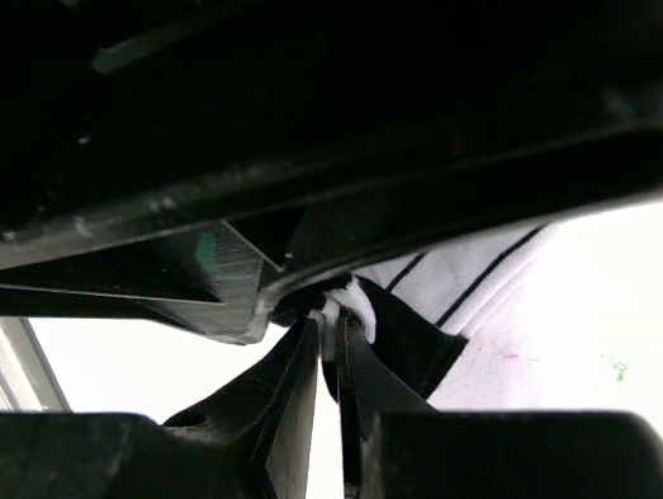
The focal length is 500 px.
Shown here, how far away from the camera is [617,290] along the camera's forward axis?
12.7cm

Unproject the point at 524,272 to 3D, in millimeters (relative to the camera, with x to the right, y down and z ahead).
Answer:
(52, 6, 133)

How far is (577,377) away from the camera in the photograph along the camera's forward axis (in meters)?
0.142

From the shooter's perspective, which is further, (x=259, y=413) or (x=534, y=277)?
(x=534, y=277)

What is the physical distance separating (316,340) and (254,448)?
6.1cm

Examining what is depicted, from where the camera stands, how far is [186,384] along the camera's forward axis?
0.633ft

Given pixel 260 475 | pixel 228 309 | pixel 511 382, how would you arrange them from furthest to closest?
pixel 511 382
pixel 228 309
pixel 260 475

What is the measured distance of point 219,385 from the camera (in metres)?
0.091

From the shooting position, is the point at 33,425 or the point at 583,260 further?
the point at 583,260

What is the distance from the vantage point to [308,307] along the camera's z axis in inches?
5.68

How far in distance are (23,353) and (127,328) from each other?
62 millimetres

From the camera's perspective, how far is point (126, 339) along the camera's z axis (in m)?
0.191

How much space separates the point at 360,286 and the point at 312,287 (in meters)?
0.014

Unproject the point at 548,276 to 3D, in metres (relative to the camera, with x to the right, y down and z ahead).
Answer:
(0.058, 0.007, 0.131)

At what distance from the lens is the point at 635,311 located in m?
0.128

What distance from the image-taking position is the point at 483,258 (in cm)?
13.4

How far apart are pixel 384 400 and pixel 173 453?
0.044 meters

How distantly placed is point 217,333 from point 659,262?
11.0cm

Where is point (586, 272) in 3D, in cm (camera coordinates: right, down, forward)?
(6.7, 0.6, 12.8)

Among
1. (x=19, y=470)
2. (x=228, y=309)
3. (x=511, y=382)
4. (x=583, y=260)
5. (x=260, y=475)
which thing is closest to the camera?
(x=19, y=470)

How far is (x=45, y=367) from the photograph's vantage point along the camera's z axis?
0.214m

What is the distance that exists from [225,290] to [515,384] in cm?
9.9

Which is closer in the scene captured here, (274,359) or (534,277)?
(274,359)
